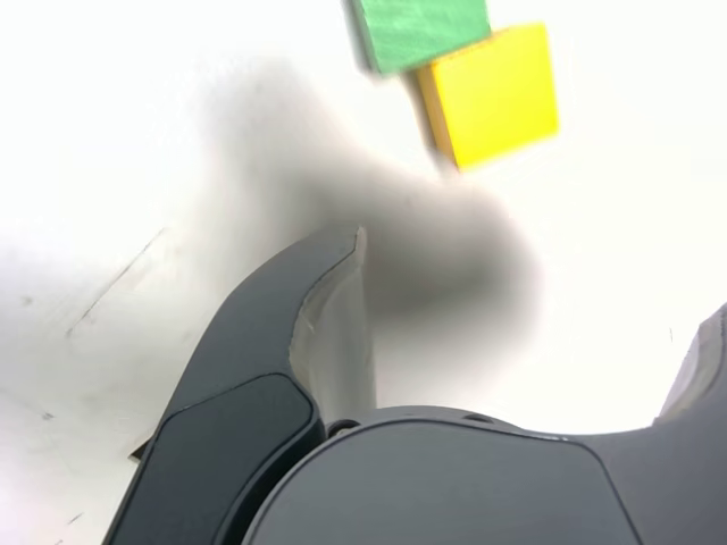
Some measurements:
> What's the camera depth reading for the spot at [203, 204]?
Approximately 20.8 cm
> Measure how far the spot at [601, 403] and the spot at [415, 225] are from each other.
Approximately 18.2 cm
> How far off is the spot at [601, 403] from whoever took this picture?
Approximately 28.7 cm
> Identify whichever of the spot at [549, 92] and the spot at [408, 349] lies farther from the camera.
The spot at [408, 349]
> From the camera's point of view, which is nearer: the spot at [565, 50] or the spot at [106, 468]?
The spot at [565, 50]
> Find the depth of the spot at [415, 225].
Approximately 22.0 cm
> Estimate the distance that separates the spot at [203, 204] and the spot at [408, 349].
Approximately 13.5 cm
